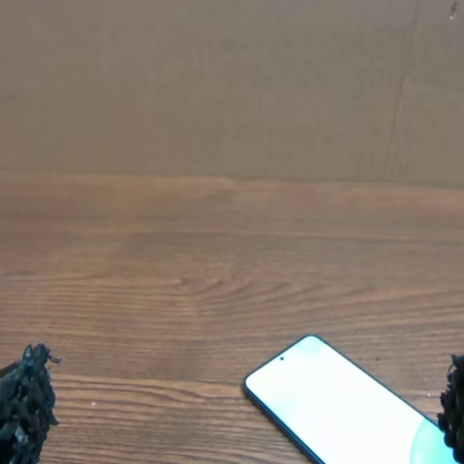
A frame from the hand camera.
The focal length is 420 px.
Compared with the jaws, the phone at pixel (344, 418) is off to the right.
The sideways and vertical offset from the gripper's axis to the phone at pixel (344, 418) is 6 cm to the right and 16 cm down.
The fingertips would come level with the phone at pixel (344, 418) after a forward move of 12 cm.
